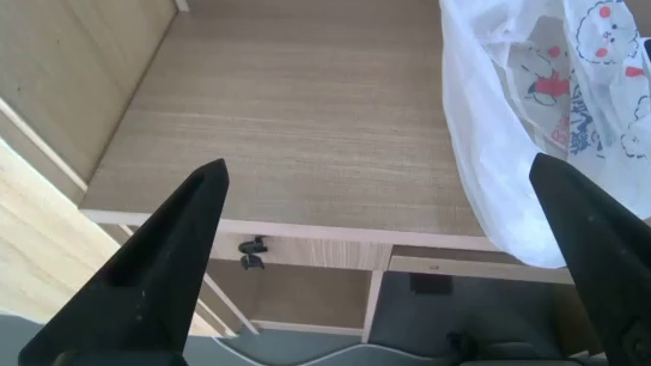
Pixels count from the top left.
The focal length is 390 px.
**Question:** Tell me how much more distant the bag at <545, 96> is than the surface at <165, 255>. Roughly is fine.
**Answer:** 0.38 m

**Question:** What's the depth of the surface at <373, 50> in this frame? Roughly is fine.
**Answer:** 0.53 m

**Question:** If you measured straight from the surface at <165, 255> to the bag at <545, 96> with a ruler, what would you get? Roughly is fine.
**Answer:** 0.50 m

**Question:** Tell me how far it is between the surface at <146, 305> and the surface at <573, 97>. Roughly is fine.
**Answer:** 0.50 m

**Question:** Camera distance of the surface at <361, 321>? Roughly is fine.
**Answer:** 0.92 m

